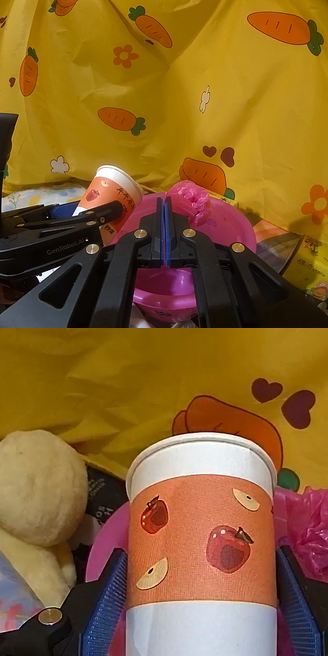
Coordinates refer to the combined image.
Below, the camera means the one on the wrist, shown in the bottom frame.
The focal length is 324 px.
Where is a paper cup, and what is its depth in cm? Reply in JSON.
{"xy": [200, 557], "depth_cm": 9.6}
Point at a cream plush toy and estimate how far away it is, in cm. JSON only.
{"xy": [31, 487], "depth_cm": 30.5}
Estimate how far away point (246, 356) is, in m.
0.357
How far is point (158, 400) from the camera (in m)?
0.469
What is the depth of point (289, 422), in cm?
39.1
